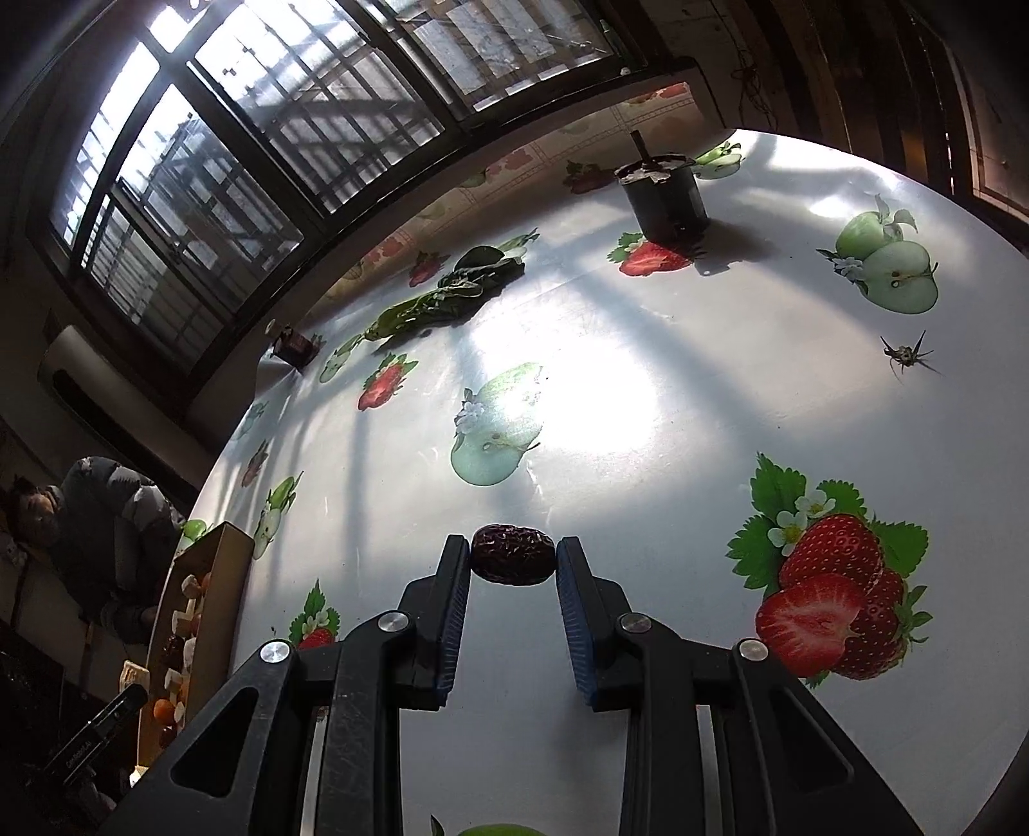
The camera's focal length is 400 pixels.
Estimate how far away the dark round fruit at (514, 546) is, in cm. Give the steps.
True span: about 1.8 cm
Edge pixels: (511, 585), (516, 526)
Span in pixels = sqrt((516 - 511)^2 + (585 - 526)^2) = 59 px
Distance from the camera = focal length * true span / span in pixels = 400 * 1.8 / 59 = 12.2 cm
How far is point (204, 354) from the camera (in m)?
1.531
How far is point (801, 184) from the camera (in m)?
0.197
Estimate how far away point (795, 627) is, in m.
0.092
